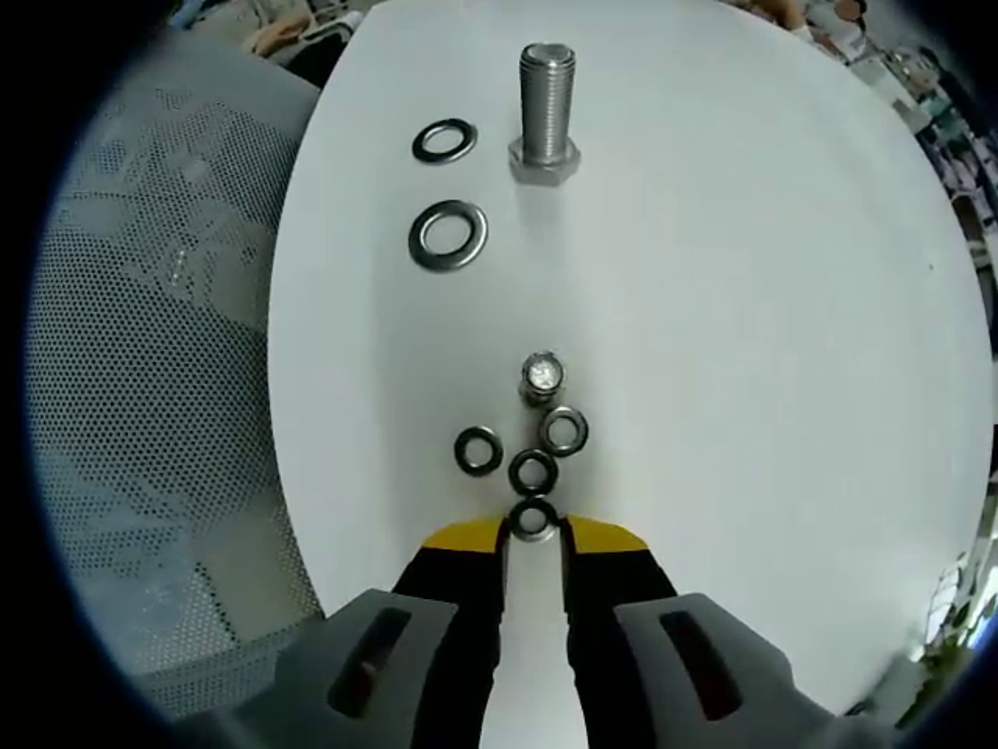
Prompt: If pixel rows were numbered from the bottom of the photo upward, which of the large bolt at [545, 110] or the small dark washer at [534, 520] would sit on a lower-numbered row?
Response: the small dark washer

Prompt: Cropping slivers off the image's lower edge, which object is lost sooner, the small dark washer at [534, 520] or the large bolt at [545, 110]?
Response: the small dark washer

